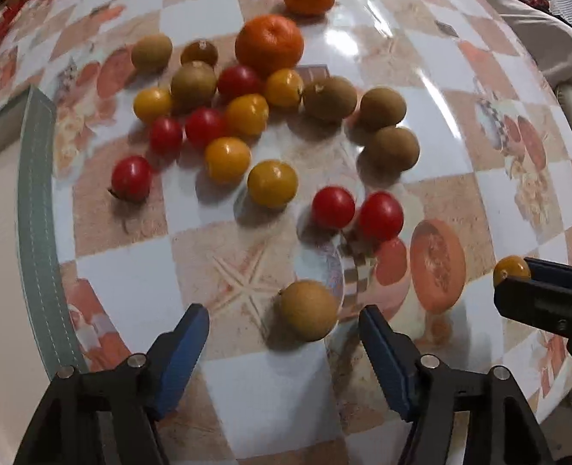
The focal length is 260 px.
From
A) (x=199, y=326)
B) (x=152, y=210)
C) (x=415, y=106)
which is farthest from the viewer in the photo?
(x=415, y=106)

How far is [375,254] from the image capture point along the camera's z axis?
0.421 ft

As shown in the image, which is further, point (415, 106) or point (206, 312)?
point (415, 106)

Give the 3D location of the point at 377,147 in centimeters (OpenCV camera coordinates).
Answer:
(4.6, -4.3, 12.3)

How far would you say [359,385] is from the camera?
4.67 inches

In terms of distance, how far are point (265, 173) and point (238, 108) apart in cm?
3.6

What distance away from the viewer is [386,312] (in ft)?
0.409

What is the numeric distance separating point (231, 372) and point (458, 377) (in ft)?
0.331

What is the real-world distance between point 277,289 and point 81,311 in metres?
0.114

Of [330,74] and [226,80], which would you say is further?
[330,74]

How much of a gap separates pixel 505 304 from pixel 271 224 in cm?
11.8

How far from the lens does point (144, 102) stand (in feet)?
0.364

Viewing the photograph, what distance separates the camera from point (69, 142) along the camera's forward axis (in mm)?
124

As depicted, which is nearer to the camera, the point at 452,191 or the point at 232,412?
the point at 232,412

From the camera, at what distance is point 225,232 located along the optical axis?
12.4 cm

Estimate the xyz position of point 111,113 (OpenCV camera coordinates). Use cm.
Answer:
(-11.1, -7.7, 12.9)

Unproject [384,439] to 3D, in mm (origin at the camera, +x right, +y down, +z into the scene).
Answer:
(60, 123, 114)

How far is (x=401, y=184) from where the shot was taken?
0.135 meters

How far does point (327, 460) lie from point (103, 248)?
17.6 cm

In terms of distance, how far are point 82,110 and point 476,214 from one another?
0.272 meters

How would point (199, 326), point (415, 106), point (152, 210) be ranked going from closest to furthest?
point (199, 326)
point (152, 210)
point (415, 106)

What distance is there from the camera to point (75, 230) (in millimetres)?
118

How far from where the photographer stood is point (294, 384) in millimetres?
117
